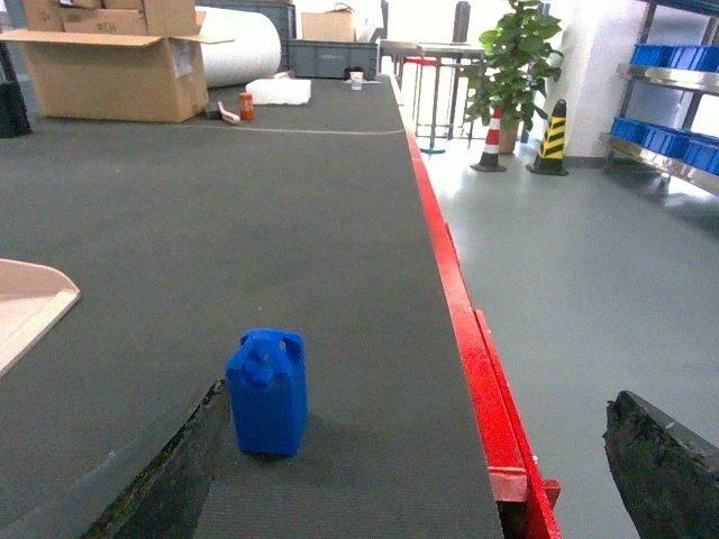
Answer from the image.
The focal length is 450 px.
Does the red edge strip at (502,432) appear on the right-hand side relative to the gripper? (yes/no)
yes

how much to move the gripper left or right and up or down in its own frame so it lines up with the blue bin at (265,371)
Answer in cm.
left 8 cm / down 14 cm

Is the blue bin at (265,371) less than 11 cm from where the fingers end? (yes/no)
no

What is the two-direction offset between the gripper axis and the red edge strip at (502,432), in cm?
right 10 cm / down 22 cm

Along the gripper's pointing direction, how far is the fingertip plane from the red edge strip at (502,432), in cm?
around 18 cm

